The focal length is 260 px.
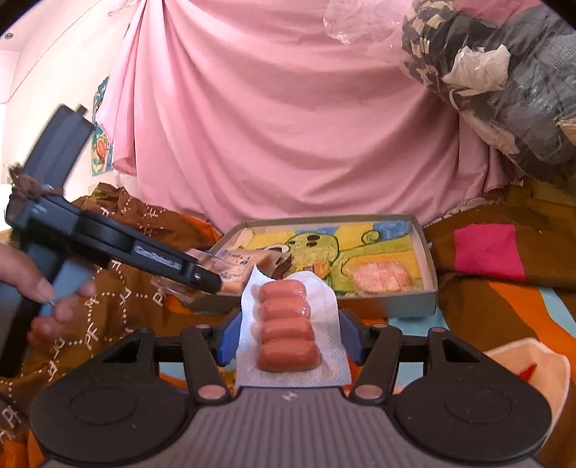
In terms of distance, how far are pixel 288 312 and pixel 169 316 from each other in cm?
31.8

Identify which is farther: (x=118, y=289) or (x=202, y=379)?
(x=118, y=289)

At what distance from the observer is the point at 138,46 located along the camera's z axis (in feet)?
1.748

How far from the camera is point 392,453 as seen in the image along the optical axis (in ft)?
0.118

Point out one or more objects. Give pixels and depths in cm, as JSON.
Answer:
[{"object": "sausage pack", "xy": [289, 328], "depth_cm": 13.0}]

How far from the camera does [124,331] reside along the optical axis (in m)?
0.329

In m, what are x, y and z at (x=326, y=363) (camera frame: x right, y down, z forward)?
(0.018, 0.056, 0.123)

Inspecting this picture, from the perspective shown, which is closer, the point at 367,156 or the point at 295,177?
the point at 367,156

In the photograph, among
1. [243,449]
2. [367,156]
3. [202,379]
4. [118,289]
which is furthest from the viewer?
[367,156]

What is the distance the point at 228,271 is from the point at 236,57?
50.1 cm

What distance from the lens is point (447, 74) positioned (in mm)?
273

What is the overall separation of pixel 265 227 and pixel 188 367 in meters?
0.501

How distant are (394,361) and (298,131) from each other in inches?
20.80

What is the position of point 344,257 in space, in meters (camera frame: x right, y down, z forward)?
(0.087, 0.012, 0.427)

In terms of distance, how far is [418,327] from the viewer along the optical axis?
263mm

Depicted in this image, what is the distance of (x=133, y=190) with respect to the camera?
66.9 cm

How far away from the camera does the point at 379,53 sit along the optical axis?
380mm

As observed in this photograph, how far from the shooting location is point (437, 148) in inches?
18.26
